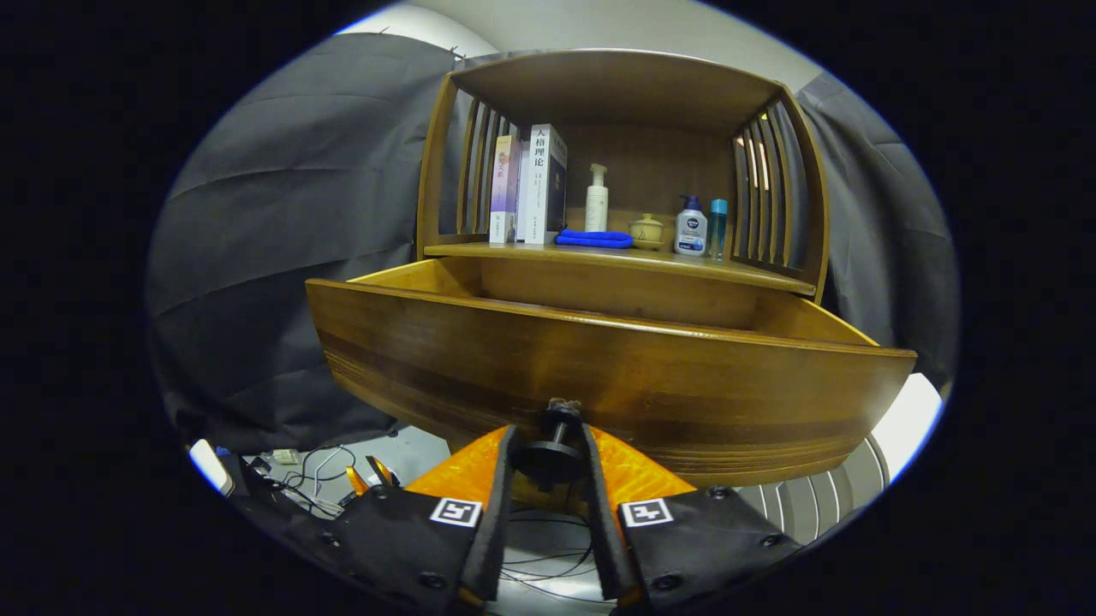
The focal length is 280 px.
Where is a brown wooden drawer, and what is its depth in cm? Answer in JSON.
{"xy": [599, 376], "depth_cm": 13.1}
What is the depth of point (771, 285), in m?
0.251
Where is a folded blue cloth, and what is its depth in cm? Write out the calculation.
Pixel: (593, 239)
Edge pixels: (557, 236), (632, 241)
Apparent size = √((632 − 557)² + (241 − 236)²) = 75 px
Real size ≈ 13.2 cm
Distance from the camera = focal length × real size / apparent size = 280 × 13.2 / 75 = 49.3 cm
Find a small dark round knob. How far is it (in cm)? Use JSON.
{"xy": [550, 452], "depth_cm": 11.3}
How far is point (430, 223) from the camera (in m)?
0.361
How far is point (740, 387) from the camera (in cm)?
11.1
